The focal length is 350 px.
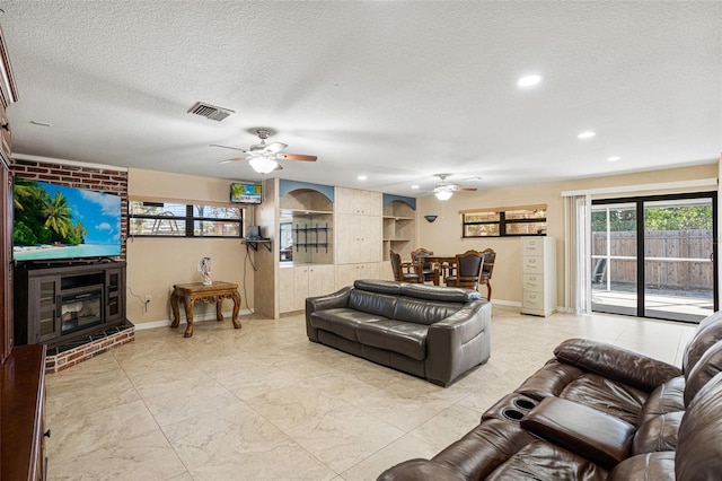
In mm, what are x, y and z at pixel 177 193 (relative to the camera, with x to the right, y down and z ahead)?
(-2968, -758, 5660)

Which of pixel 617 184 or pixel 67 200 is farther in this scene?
pixel 617 184

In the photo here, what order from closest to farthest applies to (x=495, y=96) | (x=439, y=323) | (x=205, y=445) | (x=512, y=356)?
(x=205, y=445), (x=495, y=96), (x=439, y=323), (x=512, y=356)

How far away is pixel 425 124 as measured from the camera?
3389 mm

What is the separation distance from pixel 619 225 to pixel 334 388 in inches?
231

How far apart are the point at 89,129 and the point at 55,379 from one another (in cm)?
245

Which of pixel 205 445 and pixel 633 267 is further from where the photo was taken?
pixel 633 267

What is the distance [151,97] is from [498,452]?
3.19 m

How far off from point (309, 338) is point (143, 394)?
1983 mm

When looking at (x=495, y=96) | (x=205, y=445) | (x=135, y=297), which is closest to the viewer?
(x=205, y=445)

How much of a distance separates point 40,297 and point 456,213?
720cm

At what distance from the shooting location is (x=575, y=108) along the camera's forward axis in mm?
2975

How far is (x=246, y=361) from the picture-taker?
390 cm

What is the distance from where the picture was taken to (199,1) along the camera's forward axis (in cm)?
164

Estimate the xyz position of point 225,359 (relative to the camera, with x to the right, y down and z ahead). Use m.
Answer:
(-1.55, 1.35, 3.97)

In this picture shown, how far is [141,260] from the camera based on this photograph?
5367 mm

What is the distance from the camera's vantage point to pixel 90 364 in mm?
3824

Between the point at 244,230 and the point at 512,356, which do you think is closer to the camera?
the point at 512,356

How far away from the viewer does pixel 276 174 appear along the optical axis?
5.81 m

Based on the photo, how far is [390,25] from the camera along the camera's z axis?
1816 mm

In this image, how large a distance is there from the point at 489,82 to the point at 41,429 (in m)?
3.12

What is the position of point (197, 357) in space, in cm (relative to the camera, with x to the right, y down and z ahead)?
(-189, 135, 405)

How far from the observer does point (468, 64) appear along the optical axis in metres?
2.23
